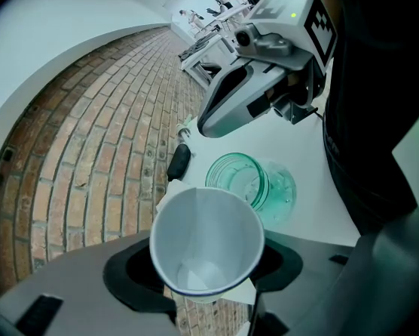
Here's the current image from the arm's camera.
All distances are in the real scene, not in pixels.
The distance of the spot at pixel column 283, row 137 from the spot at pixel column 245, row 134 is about 0.131 m.
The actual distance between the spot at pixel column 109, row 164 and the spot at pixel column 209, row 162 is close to 0.380 m.
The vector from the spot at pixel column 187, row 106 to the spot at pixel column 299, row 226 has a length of 1.059 m.
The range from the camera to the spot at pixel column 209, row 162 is 0.454 m.
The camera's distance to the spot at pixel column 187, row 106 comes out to 0.925 m.
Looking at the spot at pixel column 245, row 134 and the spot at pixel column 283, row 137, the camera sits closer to the spot at pixel column 283, row 137.
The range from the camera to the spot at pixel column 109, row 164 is 0.324 m.
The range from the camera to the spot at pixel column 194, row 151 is 0.521 m.
